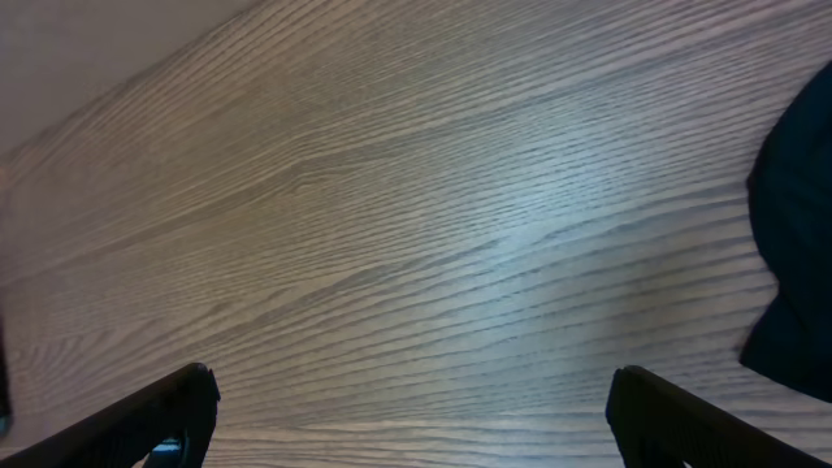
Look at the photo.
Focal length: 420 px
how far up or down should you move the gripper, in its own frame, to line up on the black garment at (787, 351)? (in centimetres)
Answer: down by 8.4 cm
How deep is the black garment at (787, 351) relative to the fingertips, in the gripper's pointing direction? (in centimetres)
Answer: approx. 11.2 cm
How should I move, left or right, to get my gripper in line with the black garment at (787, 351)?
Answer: right
